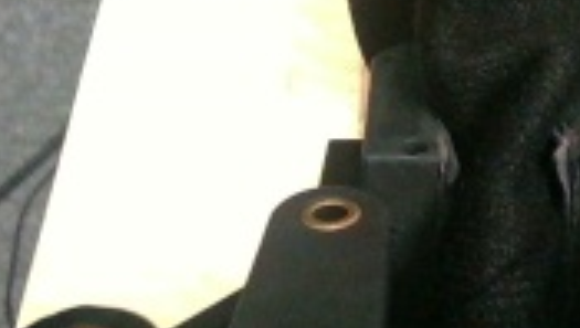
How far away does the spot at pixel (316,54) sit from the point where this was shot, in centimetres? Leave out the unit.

20.8

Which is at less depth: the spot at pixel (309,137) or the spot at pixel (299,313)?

spot at pixel (299,313)

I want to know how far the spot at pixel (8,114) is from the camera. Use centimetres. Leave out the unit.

87.2

